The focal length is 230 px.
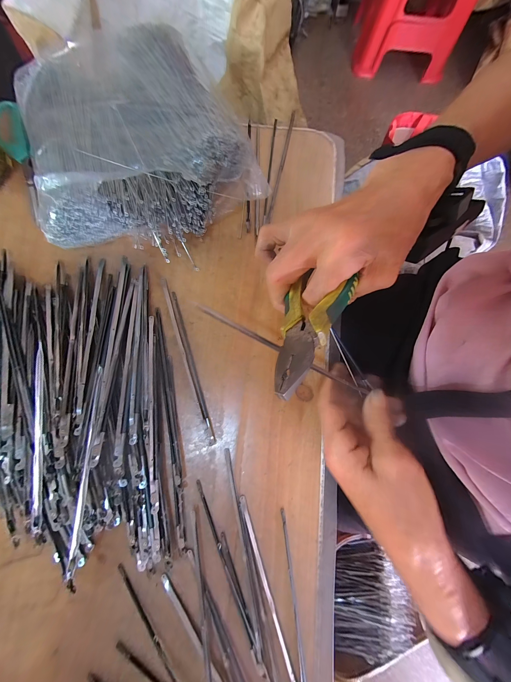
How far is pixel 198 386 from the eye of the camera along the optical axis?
9.78 inches

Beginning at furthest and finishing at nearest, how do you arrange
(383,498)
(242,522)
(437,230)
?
(242,522)
(437,230)
(383,498)

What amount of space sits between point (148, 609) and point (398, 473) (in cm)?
25.8

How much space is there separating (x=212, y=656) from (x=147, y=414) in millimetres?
219

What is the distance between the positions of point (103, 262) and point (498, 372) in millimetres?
426

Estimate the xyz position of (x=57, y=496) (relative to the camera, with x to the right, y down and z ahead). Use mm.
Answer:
(-171, 134, 199)

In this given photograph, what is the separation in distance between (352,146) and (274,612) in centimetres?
145.6

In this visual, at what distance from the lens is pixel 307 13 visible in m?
1.118

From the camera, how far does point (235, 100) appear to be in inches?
13.34

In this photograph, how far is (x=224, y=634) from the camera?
209 mm

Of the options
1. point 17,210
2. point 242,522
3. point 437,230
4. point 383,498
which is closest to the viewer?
point 383,498

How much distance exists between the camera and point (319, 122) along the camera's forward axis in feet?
3.441

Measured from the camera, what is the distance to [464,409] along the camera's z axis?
237mm

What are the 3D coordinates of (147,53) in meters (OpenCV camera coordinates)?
(-0.113, -0.301, 0.243)

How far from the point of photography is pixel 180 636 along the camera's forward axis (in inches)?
8.33

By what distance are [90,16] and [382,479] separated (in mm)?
609

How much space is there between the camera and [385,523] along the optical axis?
154 mm

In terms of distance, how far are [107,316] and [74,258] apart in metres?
0.088

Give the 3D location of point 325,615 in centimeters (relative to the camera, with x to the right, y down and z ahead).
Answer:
(6.4, 24.9, 21.0)

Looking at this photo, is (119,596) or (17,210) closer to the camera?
(119,596)

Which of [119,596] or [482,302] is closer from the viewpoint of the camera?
[119,596]

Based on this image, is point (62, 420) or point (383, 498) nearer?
point (383, 498)

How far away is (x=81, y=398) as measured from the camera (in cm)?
21.6
